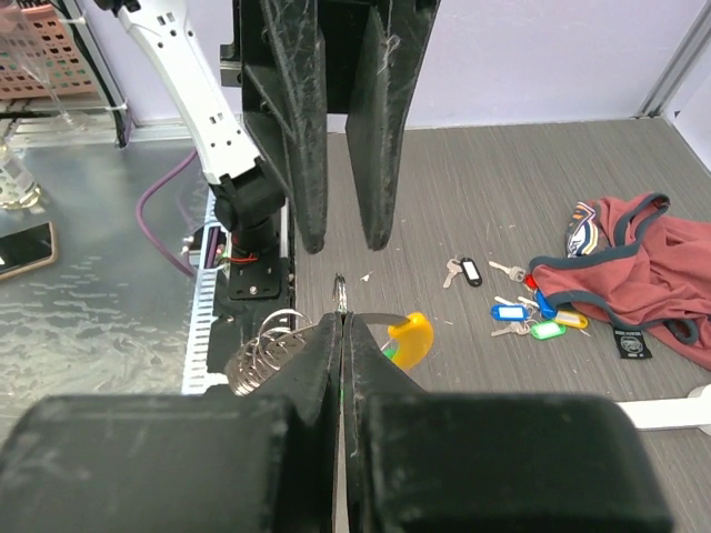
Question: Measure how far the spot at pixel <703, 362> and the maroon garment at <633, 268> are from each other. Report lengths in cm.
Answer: 13.7 cm.

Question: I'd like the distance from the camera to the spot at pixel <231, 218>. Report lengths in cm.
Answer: 53.5 cm.

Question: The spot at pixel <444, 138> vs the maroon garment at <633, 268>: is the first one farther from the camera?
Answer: Yes.

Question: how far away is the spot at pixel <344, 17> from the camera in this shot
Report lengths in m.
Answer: 0.163 m.

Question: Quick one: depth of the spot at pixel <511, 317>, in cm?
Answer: 57.5 cm.

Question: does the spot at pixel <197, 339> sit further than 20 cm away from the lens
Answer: Yes.

